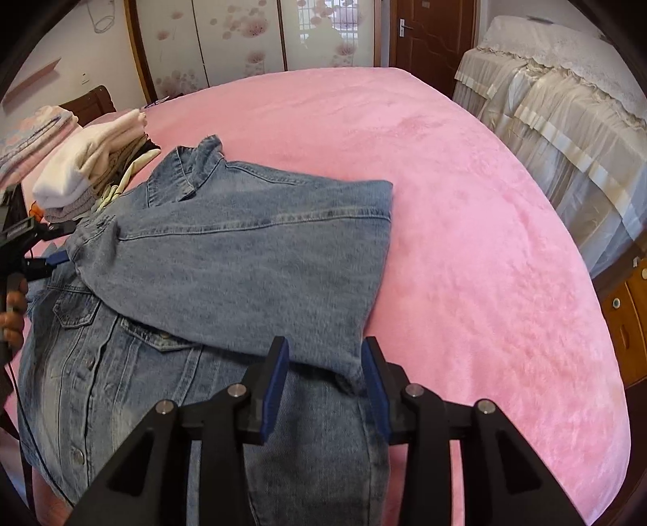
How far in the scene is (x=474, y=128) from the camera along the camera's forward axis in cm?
39.0

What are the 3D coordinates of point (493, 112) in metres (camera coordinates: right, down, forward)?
(0.814, -0.801, 0.781)

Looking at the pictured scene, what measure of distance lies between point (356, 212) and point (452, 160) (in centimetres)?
21.6

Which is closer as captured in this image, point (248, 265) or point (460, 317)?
point (460, 317)

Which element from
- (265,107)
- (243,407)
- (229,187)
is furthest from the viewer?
(265,107)

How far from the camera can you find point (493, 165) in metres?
0.308

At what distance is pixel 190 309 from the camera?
0.189 metres

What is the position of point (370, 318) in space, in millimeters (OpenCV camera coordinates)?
(34, 30, 183)

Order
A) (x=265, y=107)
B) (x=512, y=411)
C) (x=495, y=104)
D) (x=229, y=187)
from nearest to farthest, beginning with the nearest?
(x=512, y=411)
(x=229, y=187)
(x=265, y=107)
(x=495, y=104)

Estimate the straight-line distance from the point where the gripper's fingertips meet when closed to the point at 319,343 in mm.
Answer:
36

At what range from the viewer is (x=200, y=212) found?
0.266m

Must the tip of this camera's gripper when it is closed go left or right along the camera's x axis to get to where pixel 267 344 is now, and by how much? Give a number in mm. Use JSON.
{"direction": "left", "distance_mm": 42}

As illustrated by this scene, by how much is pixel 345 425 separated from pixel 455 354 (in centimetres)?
9.5

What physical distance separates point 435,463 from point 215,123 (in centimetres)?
71.1

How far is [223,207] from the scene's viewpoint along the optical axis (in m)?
0.268

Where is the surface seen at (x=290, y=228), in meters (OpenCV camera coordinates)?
(-0.034, -0.049, 0.236)

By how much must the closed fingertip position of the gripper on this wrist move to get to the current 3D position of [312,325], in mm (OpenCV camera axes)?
(-10, -4, 43)

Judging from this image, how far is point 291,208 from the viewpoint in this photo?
9.99 inches

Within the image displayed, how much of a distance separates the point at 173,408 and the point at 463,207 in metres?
0.309

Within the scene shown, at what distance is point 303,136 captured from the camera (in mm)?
376

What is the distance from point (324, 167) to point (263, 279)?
18.9 cm

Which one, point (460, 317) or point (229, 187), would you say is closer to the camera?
point (460, 317)

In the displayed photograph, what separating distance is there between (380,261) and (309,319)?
0.253ft

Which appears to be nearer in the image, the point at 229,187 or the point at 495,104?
the point at 229,187

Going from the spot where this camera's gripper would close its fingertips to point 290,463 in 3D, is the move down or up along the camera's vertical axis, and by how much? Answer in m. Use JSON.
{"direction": "down", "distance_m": 0.077}

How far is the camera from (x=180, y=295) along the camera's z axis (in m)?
0.198

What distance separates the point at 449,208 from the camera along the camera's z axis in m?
0.247
